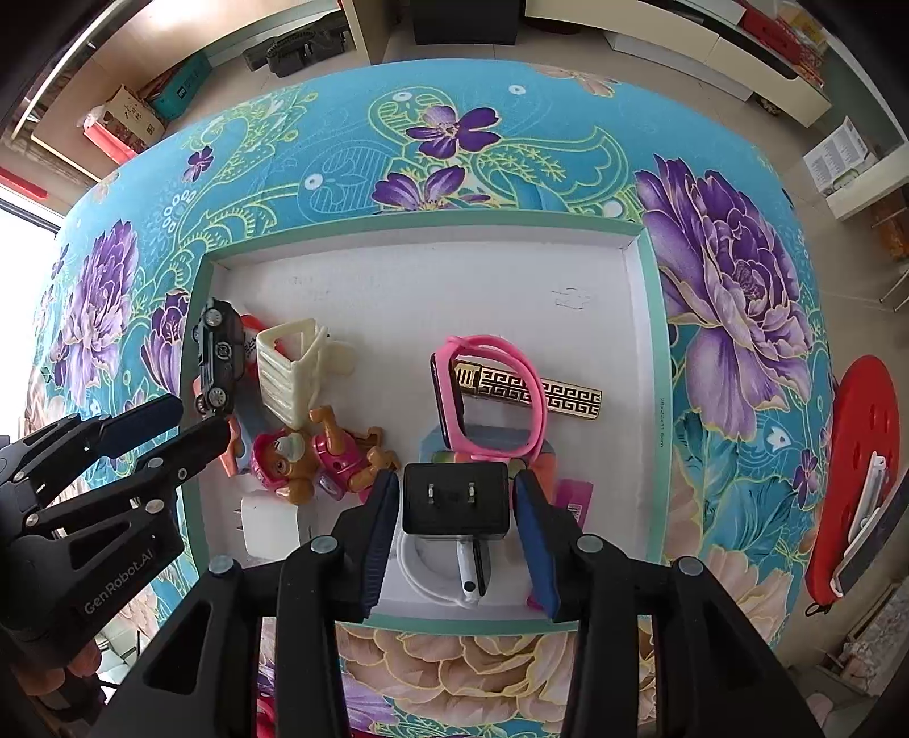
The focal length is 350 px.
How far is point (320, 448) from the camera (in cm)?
16.9
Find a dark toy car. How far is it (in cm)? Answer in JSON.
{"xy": [219, 331], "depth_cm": 16.6}
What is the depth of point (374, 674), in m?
0.183
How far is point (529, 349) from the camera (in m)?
0.192
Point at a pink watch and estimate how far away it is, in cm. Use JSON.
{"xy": [484, 347], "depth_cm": 15.9}
